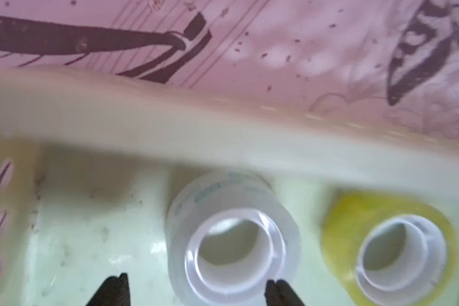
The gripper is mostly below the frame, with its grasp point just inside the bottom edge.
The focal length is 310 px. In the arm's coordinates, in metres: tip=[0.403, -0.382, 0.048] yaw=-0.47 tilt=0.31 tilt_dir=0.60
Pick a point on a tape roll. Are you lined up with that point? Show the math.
Tape roll: pixel (391, 289)
Going straight down, the gripper lands at: (195, 264)
Offset right in the image ≈ 0.080 m
Offset up in the image ≈ -0.021 m
Image right, in the arm's axes = (cos(yaw), sin(yaw)) = (cos(-0.47), sin(-0.47)) = (0.892, -0.453)
Image up, in the arm's axes = (-sin(yaw), cos(yaw)) = (0.453, 0.892)
Move = offset right × image right + offset up × image up = 0.080 × (0.892, -0.453) + (-0.021) × (0.453, 0.892) = (0.062, -0.055) m
New position = tip + move = (0.403, -0.382) + (0.062, -0.055) = (0.465, -0.437) m
Length of the move = √(0.062² + (-0.055)²) = 0.083 m
Lined up (within 0.02 m)? 0.083 ≥ 0.02, so no
